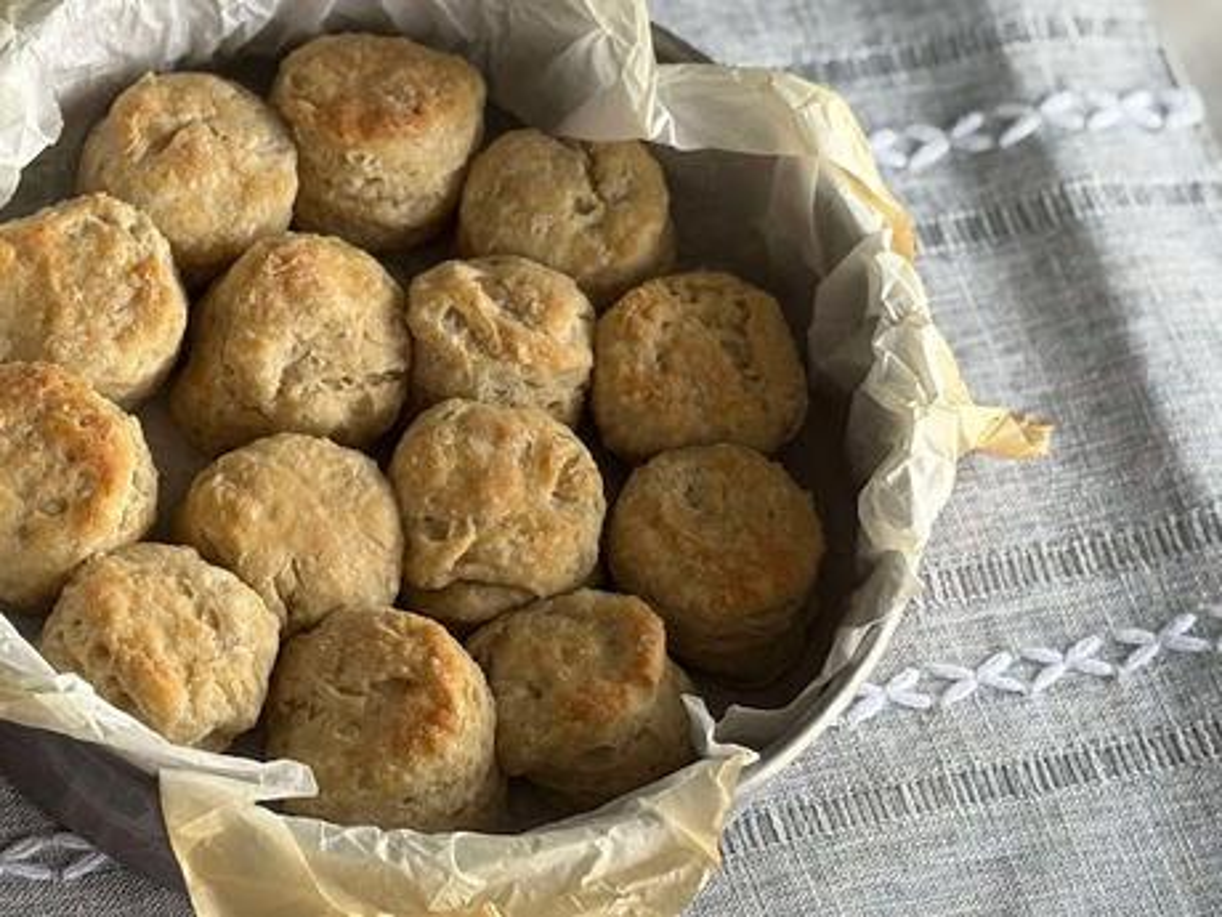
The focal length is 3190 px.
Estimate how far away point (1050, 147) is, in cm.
102.8
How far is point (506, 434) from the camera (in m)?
0.833
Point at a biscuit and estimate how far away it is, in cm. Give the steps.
Pixel: (296, 349)
Opposite edges: (174, 410), (402, 293)
Size in pixels = √((402 - 174)² + (410 - 293)²) = 256 px
Physical size ≈ 6.8 cm
Depth = focal length × physical size / size in pixels = 3190 × 6.8 / 256 = 84.7 cm
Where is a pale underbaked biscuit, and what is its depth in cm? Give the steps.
Pixel: (168, 641)
Opposite edges: (65, 588), (266, 692)
Size in pixels = √((266 - 65)² + (692 - 588)²) = 226 px
Physical size ≈ 5.6 cm
Depth = focal length × physical size / size in pixels = 3190 × 5.6 / 226 = 79.0 cm
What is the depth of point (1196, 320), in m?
0.995
